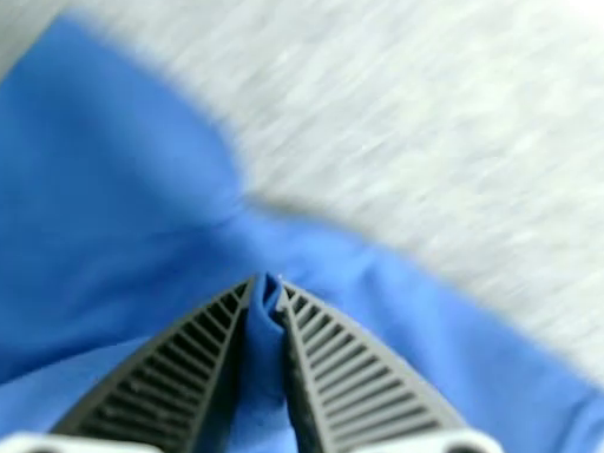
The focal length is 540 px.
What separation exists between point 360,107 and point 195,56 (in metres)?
0.08

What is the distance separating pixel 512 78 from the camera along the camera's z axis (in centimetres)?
29.0

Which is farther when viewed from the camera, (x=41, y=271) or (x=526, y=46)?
(x=526, y=46)

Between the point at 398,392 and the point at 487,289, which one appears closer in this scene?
the point at 398,392

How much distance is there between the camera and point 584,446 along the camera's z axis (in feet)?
0.85

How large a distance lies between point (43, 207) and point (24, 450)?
165 millimetres

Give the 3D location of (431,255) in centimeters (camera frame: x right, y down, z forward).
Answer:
(6.3, 1.4, 26.4)

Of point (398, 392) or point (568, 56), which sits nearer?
point (398, 392)

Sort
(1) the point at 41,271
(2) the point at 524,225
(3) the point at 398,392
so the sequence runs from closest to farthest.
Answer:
(3) the point at 398,392 < (1) the point at 41,271 < (2) the point at 524,225

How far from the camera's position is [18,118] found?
0.22 m

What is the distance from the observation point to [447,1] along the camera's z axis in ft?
0.92

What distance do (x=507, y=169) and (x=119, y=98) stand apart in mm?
196

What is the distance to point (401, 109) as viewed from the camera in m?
0.27

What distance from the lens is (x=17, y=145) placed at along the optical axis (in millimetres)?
216

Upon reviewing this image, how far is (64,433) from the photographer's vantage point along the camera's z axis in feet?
0.26

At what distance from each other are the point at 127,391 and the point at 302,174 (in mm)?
166

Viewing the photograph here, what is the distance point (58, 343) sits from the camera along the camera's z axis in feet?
0.68

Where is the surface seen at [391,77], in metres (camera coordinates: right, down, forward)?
(0.044, -0.074, 0.266)

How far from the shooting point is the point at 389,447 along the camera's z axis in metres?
0.08

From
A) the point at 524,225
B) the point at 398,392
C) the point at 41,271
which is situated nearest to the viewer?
the point at 398,392

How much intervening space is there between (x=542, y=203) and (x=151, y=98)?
0.673ft

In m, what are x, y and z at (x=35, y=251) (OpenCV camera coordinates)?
(-0.108, 0.010, 0.214)

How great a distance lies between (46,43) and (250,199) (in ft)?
0.36
